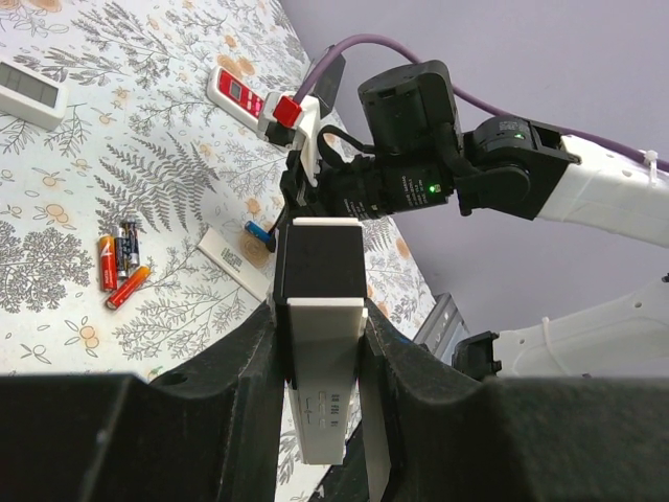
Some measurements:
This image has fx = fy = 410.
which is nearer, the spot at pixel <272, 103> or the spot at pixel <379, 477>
the spot at pixel <379, 477>
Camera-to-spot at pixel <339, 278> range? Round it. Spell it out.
ten centimetres
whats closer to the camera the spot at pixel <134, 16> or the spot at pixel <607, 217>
the spot at pixel <607, 217>
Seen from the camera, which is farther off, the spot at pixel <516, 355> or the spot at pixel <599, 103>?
the spot at pixel <599, 103>
